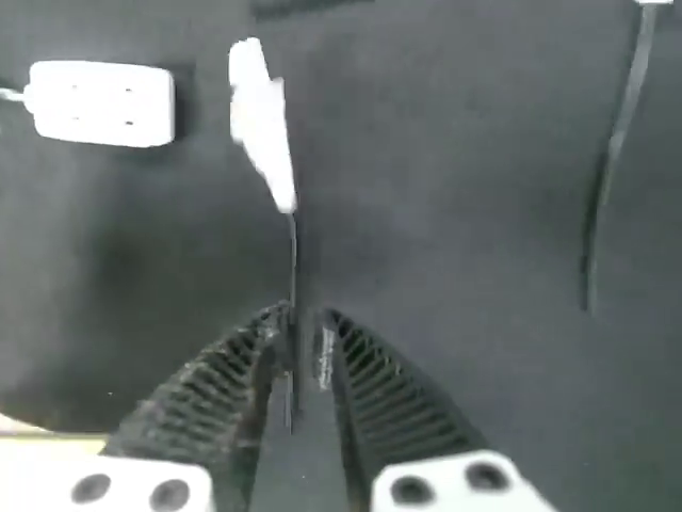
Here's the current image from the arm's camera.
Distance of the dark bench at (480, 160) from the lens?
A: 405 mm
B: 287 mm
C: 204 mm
C
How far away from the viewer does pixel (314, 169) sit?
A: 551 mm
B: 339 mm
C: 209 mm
C
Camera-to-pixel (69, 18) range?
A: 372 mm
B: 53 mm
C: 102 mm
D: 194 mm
D
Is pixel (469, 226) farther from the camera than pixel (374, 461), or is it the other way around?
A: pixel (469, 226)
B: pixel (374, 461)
A
